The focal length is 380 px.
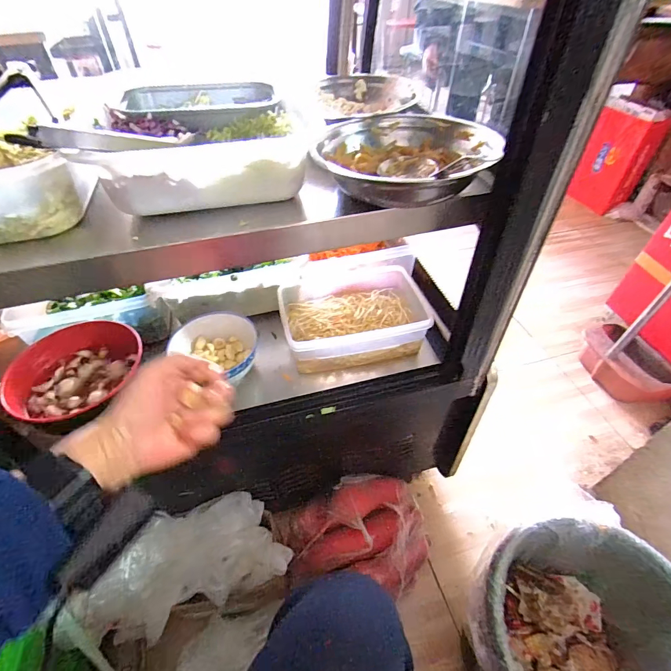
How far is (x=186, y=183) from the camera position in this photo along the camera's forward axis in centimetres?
37.5

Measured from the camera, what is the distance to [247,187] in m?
0.399

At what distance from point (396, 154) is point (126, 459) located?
0.442m

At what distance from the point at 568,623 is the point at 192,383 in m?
0.685

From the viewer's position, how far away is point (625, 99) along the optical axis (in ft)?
5.130

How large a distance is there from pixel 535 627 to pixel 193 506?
586 millimetres

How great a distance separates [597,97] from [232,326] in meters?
0.507

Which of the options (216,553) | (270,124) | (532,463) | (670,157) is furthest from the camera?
(670,157)

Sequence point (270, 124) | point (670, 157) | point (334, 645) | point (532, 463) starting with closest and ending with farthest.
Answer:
point (334, 645) < point (270, 124) < point (532, 463) < point (670, 157)

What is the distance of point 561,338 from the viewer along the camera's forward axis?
1.131 meters

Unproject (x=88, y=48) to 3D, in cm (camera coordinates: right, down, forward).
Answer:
(-40.7, -47.3, 62.8)

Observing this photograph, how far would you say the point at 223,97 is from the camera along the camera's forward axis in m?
0.563

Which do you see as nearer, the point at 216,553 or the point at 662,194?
the point at 216,553

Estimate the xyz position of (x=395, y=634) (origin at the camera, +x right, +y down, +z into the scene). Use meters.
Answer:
(0.063, 0.314, 0.400)

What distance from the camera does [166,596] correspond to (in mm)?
589

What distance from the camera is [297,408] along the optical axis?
71.2 cm

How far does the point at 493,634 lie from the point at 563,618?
0.739 feet

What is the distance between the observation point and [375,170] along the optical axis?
17.52 inches

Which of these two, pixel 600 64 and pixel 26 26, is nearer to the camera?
pixel 600 64

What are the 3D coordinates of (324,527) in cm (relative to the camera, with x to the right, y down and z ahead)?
(-1.9, 33.7, 67.1)

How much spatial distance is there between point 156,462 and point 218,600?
406 millimetres

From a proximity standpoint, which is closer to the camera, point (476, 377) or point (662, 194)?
point (476, 377)

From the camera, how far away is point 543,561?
1.979 feet
